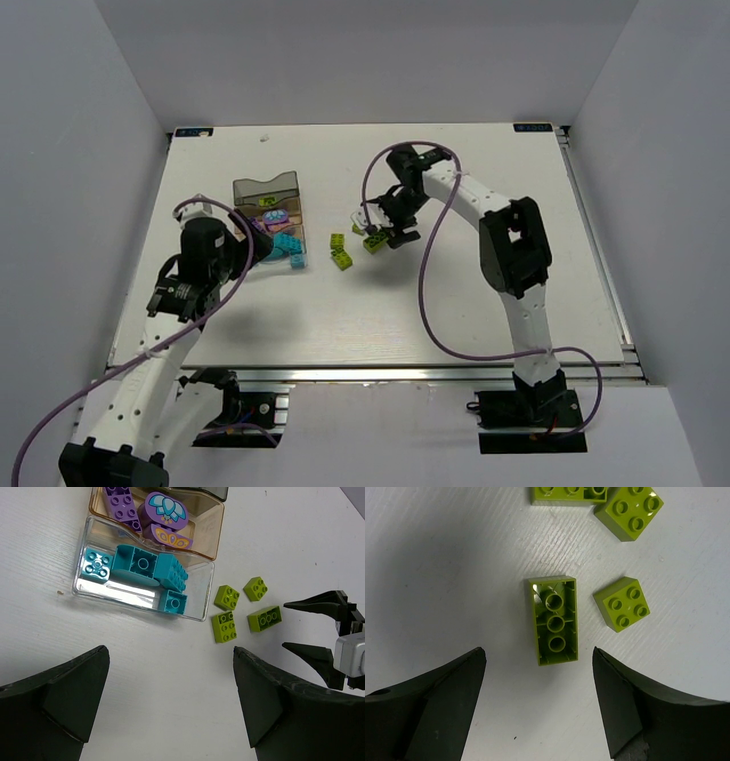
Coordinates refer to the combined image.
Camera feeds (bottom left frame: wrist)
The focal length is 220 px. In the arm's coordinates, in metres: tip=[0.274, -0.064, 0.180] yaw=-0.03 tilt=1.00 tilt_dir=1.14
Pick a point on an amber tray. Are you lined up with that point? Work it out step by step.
Amber tray: at (211, 530)
Where the gripper would land if lowered vertically: (108, 639)
Offset right in the image ≈ 0.127 m
Offset up in the image ≈ 0.151 m
Image right, in the arm's axes = (cos(yaw), sin(yaw)) = (cos(-0.03), sin(-0.03)) = (1.000, -0.030)
Image up, in the arm's axes = (-sin(yaw), cos(yaw)) = (0.030, 1.000)
Move = offset right · image right + offset up · image up = 0.127 · (1.000, -0.030) + 0.151 · (0.030, 1.000) = (0.132, 0.147) m
New position = tip + move = (0.274, -0.064) + (0.132, 0.147) = (0.406, 0.083) m
Length of the move = √(0.132² + 0.147²) = 0.198 m
Lined up (within 0.02 m)? 0.198 ≥ 0.02, so no
